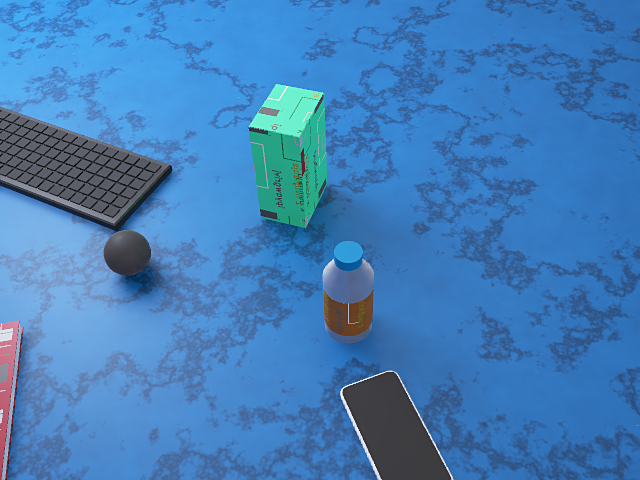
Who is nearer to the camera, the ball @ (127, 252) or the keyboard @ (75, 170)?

The ball

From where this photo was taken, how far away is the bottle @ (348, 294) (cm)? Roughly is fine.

72 centimeters

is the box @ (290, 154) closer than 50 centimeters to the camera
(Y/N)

N

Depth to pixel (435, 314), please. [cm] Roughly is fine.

81 centimeters

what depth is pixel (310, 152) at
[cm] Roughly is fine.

85 centimeters

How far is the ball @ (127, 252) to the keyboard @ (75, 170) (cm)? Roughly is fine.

22 centimeters

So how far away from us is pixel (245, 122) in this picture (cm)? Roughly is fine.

106 centimeters

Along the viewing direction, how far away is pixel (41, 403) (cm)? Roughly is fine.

75 centimeters

